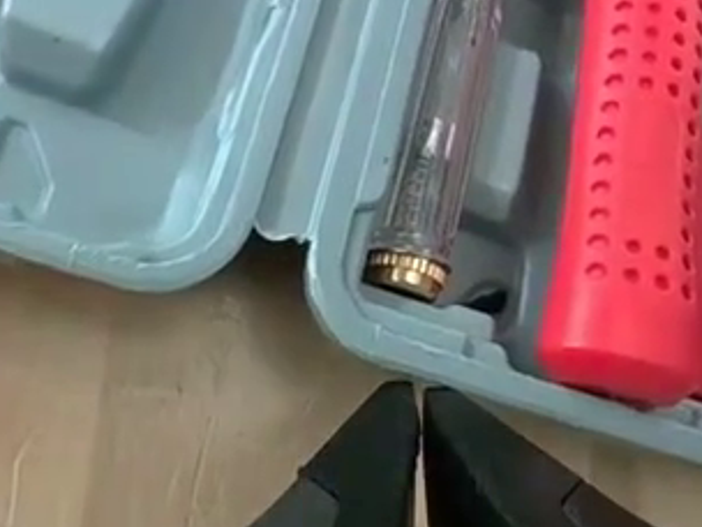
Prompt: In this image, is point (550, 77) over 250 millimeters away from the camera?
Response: No.

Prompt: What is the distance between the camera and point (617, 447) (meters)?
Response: Somewhere near 0.138 meters.

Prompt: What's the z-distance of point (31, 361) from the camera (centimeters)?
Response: Its depth is about 11.5 centimeters.

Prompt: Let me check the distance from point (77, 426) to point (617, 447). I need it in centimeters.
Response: About 9.5 centimeters.

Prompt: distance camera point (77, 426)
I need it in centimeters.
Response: About 11.4 centimeters.

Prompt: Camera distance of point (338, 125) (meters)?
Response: 0.112 meters.

